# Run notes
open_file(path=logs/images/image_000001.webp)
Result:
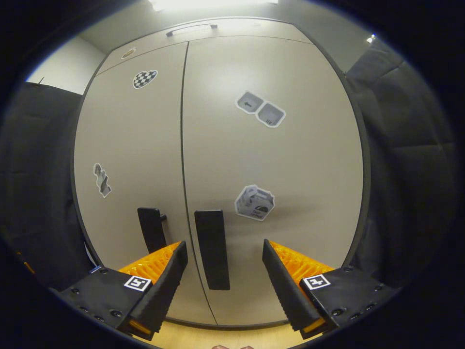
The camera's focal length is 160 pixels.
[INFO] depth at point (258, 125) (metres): 0.184
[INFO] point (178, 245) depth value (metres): 0.136
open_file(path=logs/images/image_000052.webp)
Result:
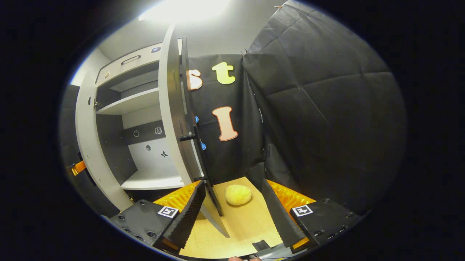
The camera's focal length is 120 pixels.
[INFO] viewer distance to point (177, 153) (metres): 0.151
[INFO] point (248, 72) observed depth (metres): 0.863
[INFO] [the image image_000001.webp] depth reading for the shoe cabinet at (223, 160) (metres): 0.187
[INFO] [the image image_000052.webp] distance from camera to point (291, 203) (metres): 0.078
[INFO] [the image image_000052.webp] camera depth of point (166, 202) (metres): 0.079
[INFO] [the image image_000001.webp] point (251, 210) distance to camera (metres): 0.187
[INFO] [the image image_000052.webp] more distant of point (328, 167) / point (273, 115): point (273, 115)
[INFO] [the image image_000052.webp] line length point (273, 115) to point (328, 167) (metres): 0.523
